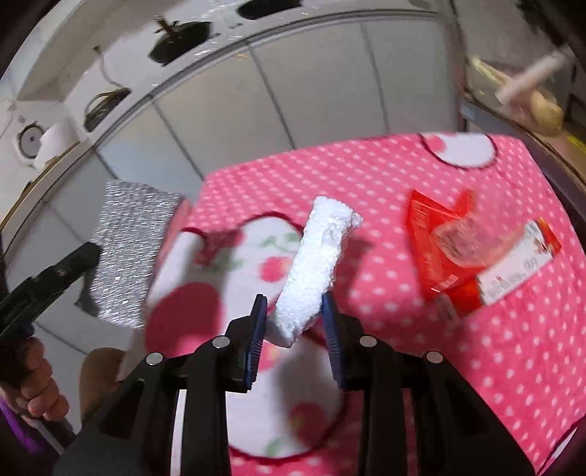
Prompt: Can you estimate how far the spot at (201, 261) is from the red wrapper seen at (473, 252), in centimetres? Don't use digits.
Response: Twenty-six centimetres

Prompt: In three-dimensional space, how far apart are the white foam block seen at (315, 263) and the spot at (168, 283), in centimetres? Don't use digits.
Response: Twenty centimetres

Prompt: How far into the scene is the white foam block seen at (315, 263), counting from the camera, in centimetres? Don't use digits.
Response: Thirteen centimetres

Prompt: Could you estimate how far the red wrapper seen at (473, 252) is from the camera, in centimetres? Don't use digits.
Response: Twelve centimetres

